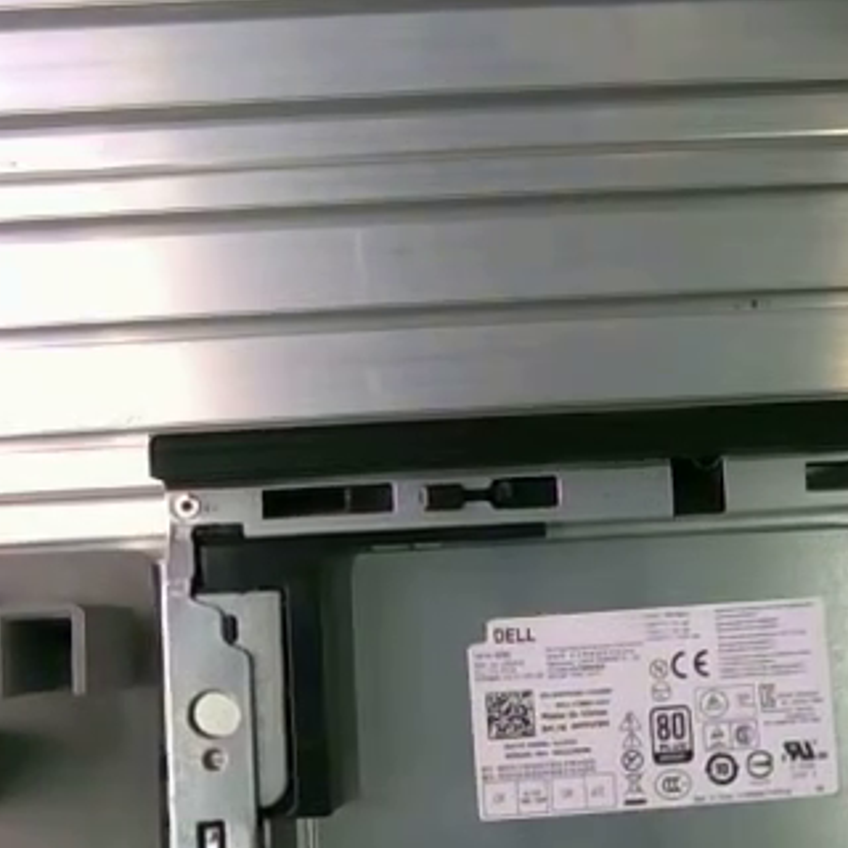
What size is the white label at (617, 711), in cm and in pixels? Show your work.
Physical size: about 7.5 cm
Edge pixels: (472, 721), (826, 698)
Size in pixels = sqrt((826 - 472)^2 + (721 - 698)^2) = 355 px
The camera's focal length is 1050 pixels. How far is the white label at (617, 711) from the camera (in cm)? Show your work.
Depth = focal length * physical size / size in pixels = 1050 * 7.5 / 355 = 22.2 cm
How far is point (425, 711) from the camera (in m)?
0.221
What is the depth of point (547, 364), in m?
0.384
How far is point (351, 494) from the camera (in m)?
0.214
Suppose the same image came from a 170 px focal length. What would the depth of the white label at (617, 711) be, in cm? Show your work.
Depth = focal length * physical size / size in pixels = 170 * 7.5 / 355 = 3.6 cm
